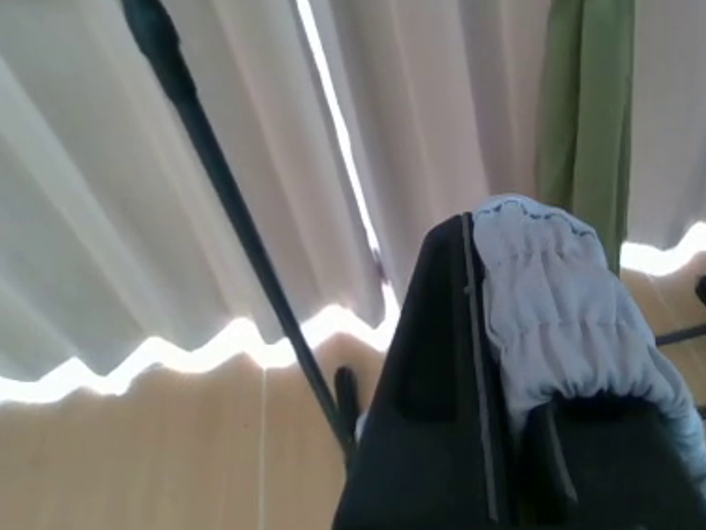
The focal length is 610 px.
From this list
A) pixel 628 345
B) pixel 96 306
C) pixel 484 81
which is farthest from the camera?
pixel 96 306

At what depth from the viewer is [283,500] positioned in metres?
1.076

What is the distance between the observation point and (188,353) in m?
1.313

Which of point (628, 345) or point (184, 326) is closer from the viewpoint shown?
point (628, 345)

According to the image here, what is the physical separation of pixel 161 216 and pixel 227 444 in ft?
1.454

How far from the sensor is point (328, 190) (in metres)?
1.017

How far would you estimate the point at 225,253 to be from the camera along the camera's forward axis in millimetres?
1122

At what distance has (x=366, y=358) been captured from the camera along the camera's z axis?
118.4 centimetres

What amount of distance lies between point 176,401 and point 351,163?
627 millimetres

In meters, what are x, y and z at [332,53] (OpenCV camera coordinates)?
(-0.026, -0.296, 0.853)

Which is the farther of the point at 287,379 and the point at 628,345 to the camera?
the point at 287,379

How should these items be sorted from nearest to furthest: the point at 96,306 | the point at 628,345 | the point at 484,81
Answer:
1. the point at 628,345
2. the point at 484,81
3. the point at 96,306

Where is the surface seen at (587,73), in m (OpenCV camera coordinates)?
(0.246, -0.202, 0.608)

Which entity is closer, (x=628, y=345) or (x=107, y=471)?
(x=628, y=345)

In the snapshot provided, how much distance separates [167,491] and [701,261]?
1118 mm

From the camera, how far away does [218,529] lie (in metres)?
1.073

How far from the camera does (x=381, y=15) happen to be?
817 millimetres

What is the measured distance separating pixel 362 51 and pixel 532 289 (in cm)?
81.0

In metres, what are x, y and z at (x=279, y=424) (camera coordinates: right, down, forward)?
(-0.134, 0.301, 1.181)

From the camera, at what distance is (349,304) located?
1.220m

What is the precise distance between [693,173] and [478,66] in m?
0.472

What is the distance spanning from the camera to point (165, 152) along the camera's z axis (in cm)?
96.7

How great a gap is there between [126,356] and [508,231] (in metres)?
1.297
